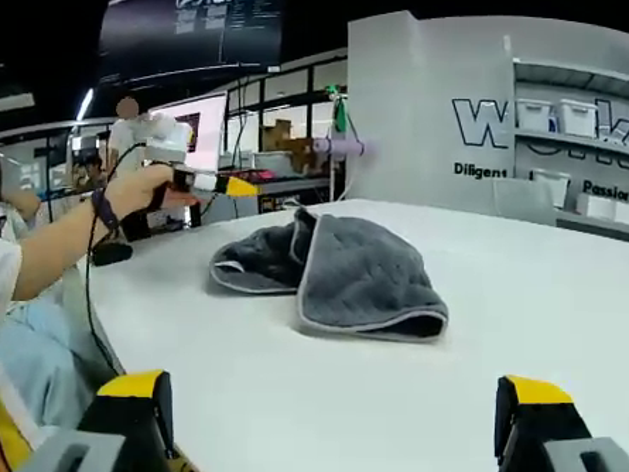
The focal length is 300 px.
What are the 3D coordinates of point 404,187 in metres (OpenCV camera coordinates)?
(0.865, -0.469, 2.745)

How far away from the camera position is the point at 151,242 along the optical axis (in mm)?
637

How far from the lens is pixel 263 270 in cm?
43.1

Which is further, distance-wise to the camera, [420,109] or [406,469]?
[420,109]

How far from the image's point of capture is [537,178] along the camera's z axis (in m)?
1.745

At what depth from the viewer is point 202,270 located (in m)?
0.477

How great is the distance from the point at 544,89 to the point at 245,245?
8.723 ft

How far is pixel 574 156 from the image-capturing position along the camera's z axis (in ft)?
5.516

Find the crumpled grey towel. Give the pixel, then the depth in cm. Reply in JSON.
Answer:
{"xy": [341, 274], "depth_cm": 32.9}

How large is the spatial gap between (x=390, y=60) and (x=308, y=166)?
1.404 meters

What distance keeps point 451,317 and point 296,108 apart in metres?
4.222

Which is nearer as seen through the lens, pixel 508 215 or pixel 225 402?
pixel 225 402

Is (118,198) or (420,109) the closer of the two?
(118,198)

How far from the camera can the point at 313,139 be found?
259.8 centimetres

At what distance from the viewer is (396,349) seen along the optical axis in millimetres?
268

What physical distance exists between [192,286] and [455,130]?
2.626 metres

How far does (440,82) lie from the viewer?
2.345 m

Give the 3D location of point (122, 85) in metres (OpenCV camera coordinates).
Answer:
(-0.564, -0.429, 0.648)
